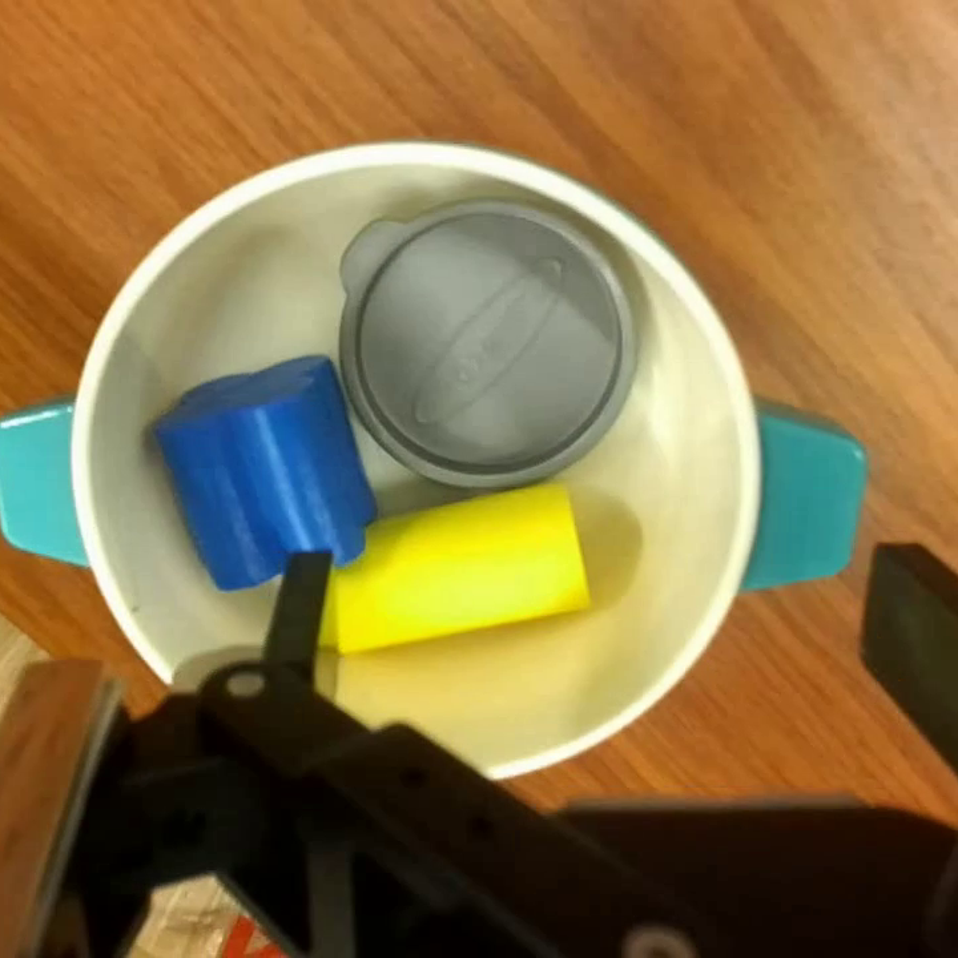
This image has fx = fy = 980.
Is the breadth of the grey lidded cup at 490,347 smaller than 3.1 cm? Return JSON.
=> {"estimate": false}
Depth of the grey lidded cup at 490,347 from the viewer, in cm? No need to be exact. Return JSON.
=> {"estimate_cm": 22}
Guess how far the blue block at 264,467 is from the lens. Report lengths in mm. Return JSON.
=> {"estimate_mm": 200}
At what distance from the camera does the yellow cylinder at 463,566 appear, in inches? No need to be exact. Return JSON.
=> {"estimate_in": 8}
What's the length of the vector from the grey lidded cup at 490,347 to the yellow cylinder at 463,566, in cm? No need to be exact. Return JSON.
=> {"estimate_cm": 5}
